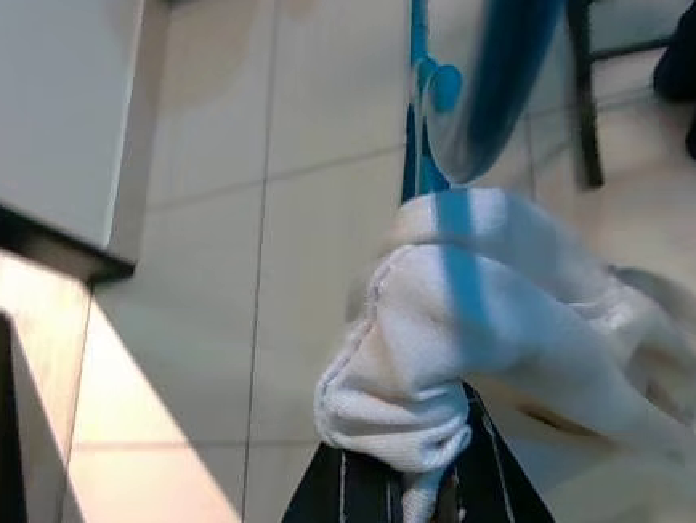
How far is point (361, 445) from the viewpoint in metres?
0.084

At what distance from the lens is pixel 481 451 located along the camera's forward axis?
80 millimetres

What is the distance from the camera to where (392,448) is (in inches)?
3.08

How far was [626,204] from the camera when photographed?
950 mm

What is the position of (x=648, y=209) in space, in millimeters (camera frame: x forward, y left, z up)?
(937, -434, 75)

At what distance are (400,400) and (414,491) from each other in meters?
0.011

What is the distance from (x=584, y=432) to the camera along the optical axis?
0.422 ft

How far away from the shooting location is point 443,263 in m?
0.082

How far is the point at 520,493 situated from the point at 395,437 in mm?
16

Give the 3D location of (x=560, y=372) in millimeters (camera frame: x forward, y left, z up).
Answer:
(96, -32, -17)

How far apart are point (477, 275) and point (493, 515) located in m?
0.029

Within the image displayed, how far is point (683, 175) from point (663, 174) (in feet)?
0.091

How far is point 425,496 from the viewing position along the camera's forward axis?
7.6 cm

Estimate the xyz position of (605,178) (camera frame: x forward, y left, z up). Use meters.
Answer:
(0.975, -0.385, 0.123)

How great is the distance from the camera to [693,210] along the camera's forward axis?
2.993ft

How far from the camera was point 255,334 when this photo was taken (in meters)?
1.145

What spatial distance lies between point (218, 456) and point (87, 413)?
34.7 centimetres
